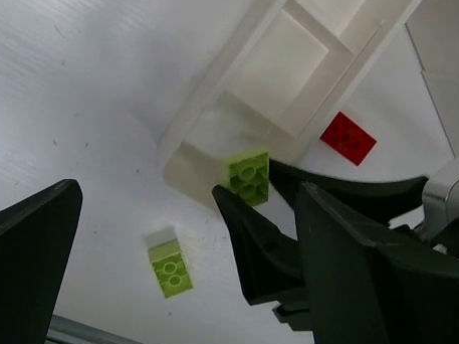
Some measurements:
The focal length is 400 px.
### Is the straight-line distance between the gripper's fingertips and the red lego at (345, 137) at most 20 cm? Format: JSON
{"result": false}

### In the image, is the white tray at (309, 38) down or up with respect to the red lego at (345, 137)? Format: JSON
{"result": "up"}

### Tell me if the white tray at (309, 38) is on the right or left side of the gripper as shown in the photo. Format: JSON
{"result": "right"}

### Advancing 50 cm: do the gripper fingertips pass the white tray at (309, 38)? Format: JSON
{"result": true}

